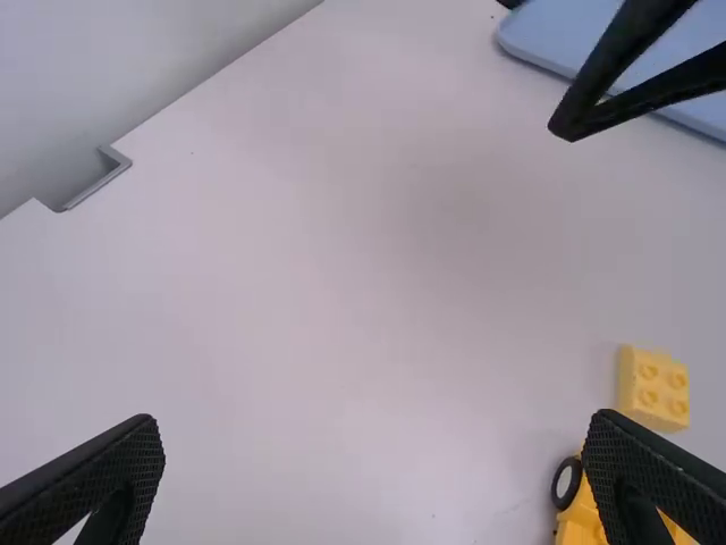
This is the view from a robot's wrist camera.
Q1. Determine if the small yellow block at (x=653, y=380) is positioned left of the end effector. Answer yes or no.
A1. no

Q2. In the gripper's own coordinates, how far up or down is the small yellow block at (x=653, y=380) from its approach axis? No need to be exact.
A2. 9 cm down

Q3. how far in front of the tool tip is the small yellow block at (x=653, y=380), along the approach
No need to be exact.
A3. 13 cm

